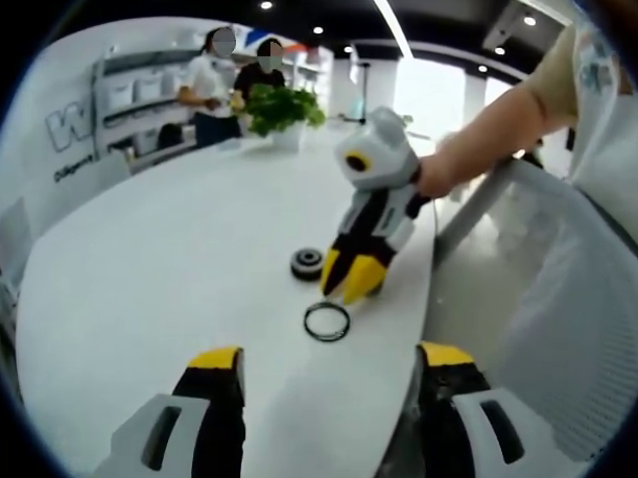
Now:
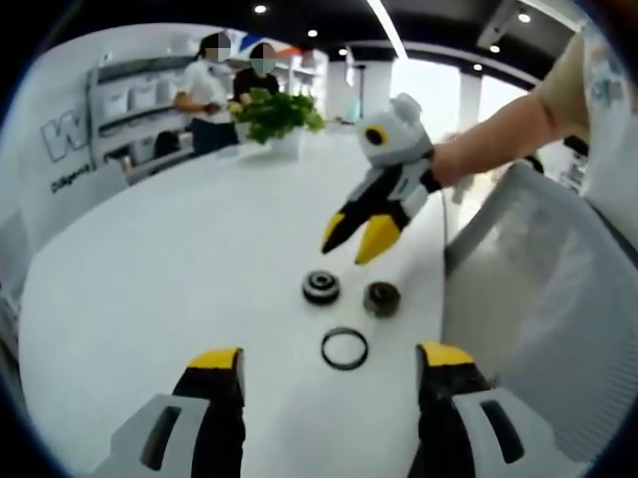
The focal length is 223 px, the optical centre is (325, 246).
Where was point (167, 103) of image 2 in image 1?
[171, 96]
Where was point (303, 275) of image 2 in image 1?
[292, 253]
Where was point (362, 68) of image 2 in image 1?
[367, 66]
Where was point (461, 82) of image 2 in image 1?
[465, 83]
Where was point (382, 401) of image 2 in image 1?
[361, 375]
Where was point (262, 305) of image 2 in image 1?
[252, 280]
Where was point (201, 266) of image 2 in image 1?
[198, 246]
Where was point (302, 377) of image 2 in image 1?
[284, 347]
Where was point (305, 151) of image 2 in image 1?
[306, 145]
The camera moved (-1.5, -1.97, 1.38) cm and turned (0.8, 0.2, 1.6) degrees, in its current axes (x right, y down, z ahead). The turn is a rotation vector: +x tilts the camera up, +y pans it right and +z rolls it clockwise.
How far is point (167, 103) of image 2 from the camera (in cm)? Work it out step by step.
Same point in image 1: (171, 96)
Lens distortion: too large to triangulate
Estimated depth ≈ 134.5 cm
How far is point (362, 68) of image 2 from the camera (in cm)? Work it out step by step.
Same point in image 1: (367, 66)
Lens distortion: too large to triangulate
Estimated depth ≈ 159.1 cm
